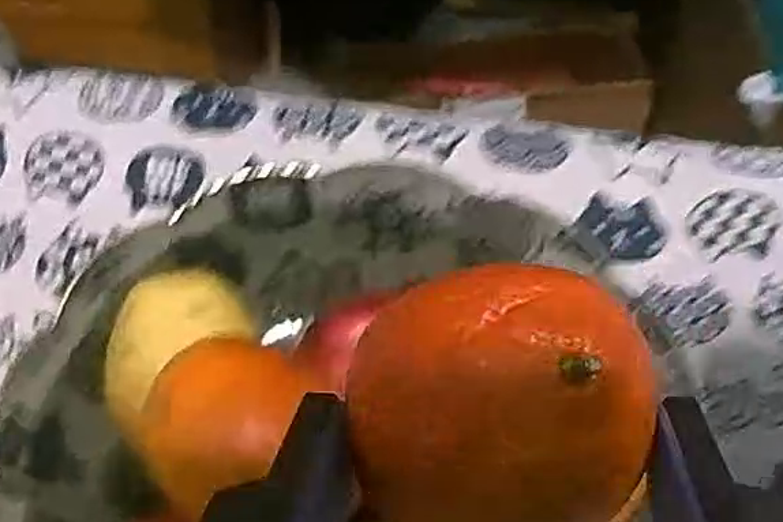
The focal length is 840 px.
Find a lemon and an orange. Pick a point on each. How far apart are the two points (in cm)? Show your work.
Lemon: pixel (169, 310), depth ≈ 26.4 cm
Orange: pixel (502, 389), depth ≈ 10.2 cm
Difference in the image plane ≈ 11.0 cm
Depth difference = 26.4 − 10.2 = 16.2 cm
Distance = √(difference in the image plane² + depth difference²) = √(11.0² + 16.2²) = 19.6 cm
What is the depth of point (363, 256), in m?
0.352
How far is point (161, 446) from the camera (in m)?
0.201
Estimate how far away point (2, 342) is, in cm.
31.0
